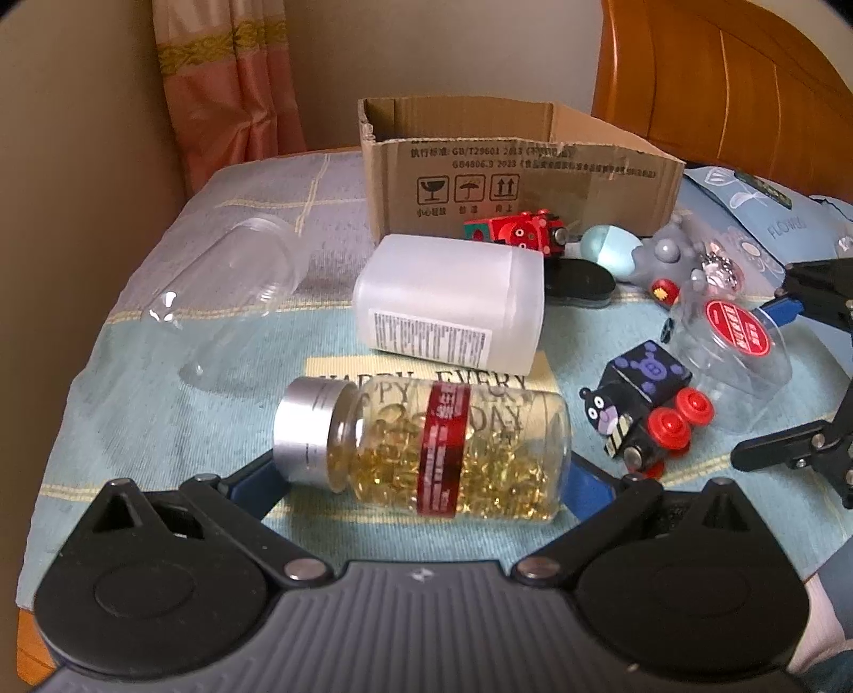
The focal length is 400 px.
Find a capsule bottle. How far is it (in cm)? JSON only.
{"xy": [427, 453], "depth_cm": 11.2}
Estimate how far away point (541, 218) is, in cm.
21.3
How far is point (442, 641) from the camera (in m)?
0.04
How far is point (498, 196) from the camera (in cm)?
24.6
